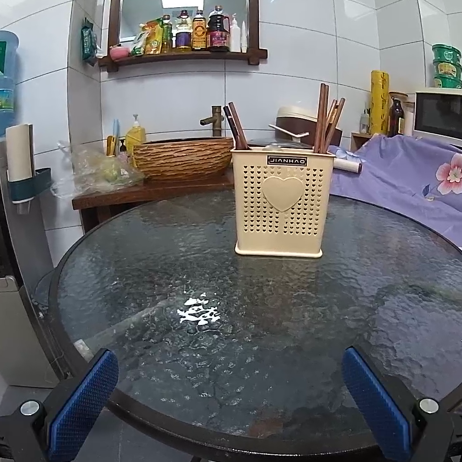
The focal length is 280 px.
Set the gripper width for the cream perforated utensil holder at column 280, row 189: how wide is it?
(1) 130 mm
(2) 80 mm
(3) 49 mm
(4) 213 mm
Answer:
1
